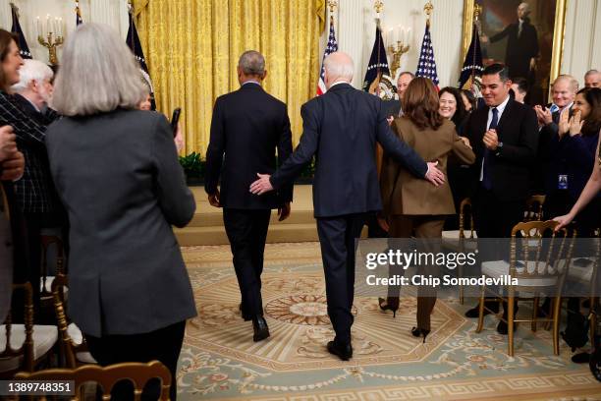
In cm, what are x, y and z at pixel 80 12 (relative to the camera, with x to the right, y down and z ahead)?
(-367, -313, 878)

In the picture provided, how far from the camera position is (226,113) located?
3846mm

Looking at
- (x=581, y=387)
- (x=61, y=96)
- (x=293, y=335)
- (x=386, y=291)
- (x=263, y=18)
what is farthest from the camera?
(x=263, y=18)

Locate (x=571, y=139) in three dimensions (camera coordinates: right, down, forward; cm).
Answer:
(214, -49, 418)

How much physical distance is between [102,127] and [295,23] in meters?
8.56

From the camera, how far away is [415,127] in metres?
3.84

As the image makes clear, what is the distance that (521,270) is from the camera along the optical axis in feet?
12.5

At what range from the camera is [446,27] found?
33.1ft

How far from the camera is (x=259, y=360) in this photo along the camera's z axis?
11.9 ft

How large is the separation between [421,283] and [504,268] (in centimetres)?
65

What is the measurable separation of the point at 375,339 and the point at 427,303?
0.48 metres

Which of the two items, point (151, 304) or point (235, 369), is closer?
point (151, 304)

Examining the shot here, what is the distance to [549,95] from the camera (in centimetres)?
1024

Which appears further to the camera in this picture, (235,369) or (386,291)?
(386,291)

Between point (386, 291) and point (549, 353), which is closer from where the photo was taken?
point (549, 353)

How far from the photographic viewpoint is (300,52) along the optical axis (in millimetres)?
9859

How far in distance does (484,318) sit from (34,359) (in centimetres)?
345

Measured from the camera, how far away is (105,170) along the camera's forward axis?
5.72 feet

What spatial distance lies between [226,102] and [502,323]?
2.74 metres

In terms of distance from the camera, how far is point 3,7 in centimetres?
844

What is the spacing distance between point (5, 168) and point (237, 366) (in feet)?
6.80

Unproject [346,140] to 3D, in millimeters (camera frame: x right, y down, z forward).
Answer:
(301, -399, 3482)

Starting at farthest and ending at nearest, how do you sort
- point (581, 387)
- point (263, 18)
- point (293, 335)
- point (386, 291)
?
point (263, 18) > point (386, 291) > point (293, 335) > point (581, 387)
